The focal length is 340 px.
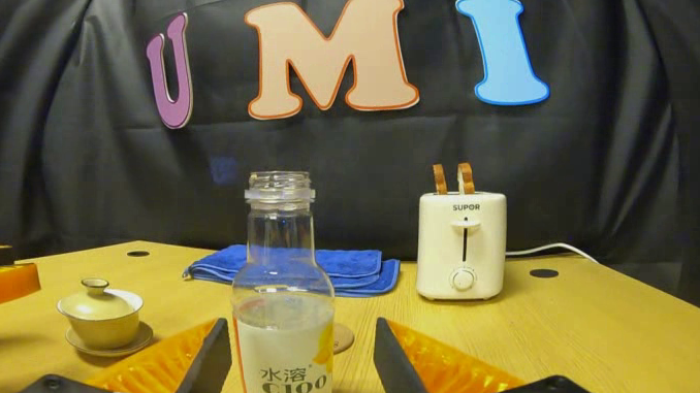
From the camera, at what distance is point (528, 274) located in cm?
50.3

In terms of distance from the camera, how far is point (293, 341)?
14.8cm

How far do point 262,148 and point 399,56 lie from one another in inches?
14.79

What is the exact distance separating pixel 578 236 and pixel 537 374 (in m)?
0.498

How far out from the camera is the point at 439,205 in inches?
16.57

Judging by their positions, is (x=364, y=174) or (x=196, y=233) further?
(x=196, y=233)

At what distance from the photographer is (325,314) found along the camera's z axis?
6.29 inches

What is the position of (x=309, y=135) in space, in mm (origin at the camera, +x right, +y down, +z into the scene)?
(-85, -146, 684)

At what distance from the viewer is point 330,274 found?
0.497 meters

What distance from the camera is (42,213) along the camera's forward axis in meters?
0.767

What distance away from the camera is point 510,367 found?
23.4cm

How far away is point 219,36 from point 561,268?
97.4cm

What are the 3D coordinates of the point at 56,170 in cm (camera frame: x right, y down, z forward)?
(-102.7, -9.1, 81.7)

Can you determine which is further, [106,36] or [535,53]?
[106,36]

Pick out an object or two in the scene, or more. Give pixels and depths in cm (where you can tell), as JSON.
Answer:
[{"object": "teacup", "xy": [101, 315], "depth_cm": 21.4}, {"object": "clear uncapped water bottle", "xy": [282, 315]}]

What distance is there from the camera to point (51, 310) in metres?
0.278

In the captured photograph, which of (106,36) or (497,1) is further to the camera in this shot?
(106,36)

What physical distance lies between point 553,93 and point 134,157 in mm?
1061
